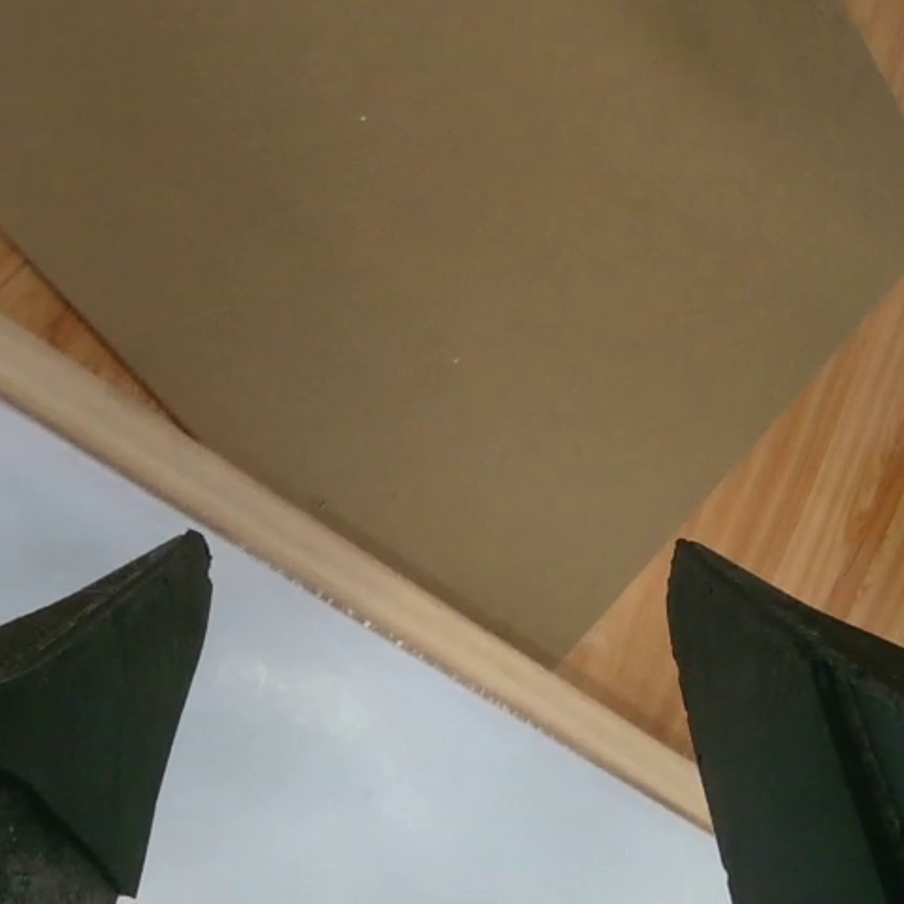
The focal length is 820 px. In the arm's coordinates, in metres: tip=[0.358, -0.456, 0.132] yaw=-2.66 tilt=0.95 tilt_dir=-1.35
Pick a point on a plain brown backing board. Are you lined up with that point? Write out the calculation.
Plain brown backing board: at (475, 243)
Where the gripper would land if it went straight down: (327, 524)
Offset right in the picture ≈ 0.052 m
Offset up in the picture ≈ 0.090 m
Picture right, in the arm's axes = (cos(yaw), sin(yaw)) = (cos(-2.66), sin(-2.66)) = (-0.886, -0.463)
Picture up, in the arm's axes = (-sin(yaw), cos(yaw)) = (0.463, -0.886)
Move = offset right × picture right + offset up × picture up = 0.052 × (-0.886, -0.463) + 0.090 × (0.463, -0.886) = (-0.004, -0.104) m
Target = tip + move = (0.358, -0.456) + (-0.004, -0.104) = (0.354, -0.560) m
Length of the move = √((-0.004)² + (-0.104)²) = 0.104 m
Lined up (within 0.02 m)? 0.104 ≥ 0.02, so no
